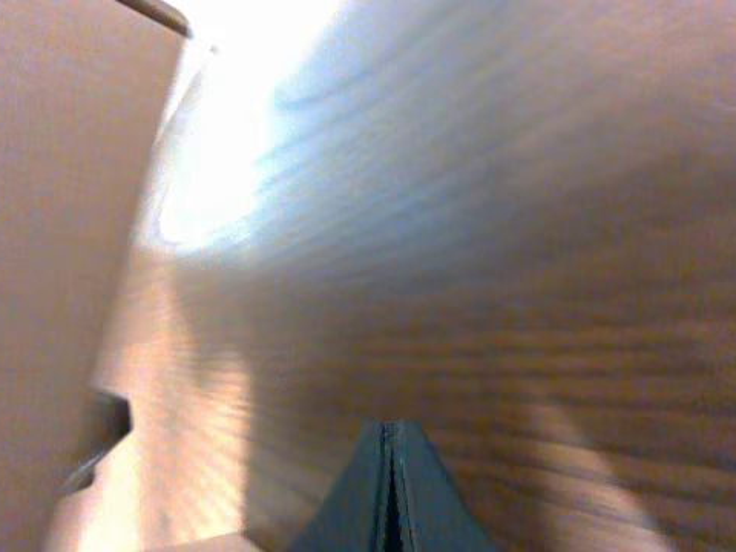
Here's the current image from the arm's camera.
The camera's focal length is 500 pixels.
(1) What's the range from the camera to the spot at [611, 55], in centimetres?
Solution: 10.3 centimetres.
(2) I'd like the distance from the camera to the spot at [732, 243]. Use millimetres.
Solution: 81 millimetres.
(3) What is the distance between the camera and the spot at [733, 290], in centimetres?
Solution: 8.0 centimetres.
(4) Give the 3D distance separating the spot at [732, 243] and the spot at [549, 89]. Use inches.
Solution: 2.2 inches.
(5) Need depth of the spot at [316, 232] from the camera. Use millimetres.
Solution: 209 millimetres.
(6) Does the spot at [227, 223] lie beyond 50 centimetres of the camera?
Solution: Nope.
